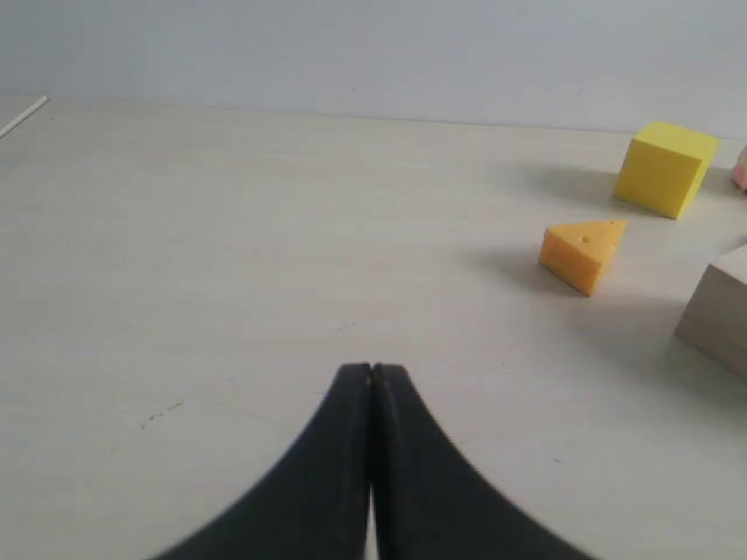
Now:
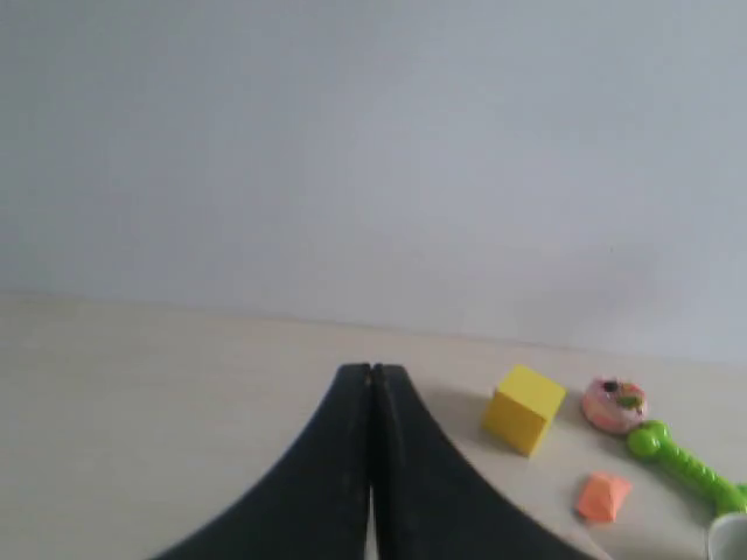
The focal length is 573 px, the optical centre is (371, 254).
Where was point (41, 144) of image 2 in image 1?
out of view
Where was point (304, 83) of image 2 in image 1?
out of view
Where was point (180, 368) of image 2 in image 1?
[268, 156]
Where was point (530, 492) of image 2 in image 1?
[681, 246]
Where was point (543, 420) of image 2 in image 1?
[696, 162]
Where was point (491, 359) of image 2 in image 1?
[615, 147]
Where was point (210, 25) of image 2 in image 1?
out of view
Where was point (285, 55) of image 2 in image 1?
out of view
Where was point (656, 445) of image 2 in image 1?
out of view
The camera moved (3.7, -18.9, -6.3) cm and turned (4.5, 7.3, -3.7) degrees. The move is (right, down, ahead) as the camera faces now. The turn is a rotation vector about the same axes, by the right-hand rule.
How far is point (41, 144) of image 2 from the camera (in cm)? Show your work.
In image 1: out of view, so can't triangulate
Estimated depth: about 59.5 cm
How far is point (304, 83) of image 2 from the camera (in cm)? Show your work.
In image 1: out of view, so can't triangulate
Estimated depth: about 57.5 cm
